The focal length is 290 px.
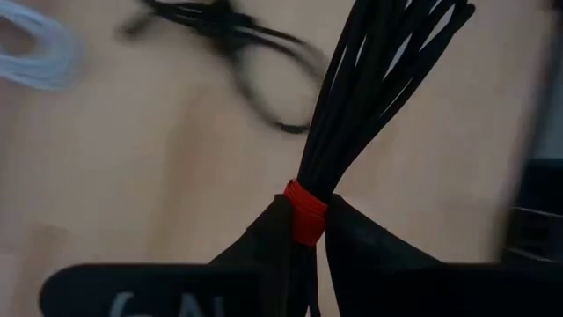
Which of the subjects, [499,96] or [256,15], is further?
[499,96]

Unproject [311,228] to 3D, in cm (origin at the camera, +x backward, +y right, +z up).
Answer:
(-9.5, 0.9, -2.2)

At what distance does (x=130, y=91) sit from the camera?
22.3cm

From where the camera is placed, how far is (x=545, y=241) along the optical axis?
0.894 ft

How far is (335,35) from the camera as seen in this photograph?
25.3cm

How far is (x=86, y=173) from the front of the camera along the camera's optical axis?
8.74 inches

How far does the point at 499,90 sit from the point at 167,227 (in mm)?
349

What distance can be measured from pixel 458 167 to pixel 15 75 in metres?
0.39

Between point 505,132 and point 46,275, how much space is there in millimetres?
443

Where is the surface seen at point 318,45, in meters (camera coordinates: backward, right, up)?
(-0.250, 0.030, 0.102)

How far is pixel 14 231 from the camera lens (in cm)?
21.8

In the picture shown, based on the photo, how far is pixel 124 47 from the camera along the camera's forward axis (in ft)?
0.72

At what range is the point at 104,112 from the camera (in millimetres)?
221

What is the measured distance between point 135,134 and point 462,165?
12.06 inches

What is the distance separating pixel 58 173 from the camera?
0.22 meters

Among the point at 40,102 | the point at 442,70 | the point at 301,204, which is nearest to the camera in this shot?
the point at 301,204

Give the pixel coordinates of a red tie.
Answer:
(304,211)

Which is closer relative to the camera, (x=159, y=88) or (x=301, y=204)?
(x=301, y=204)
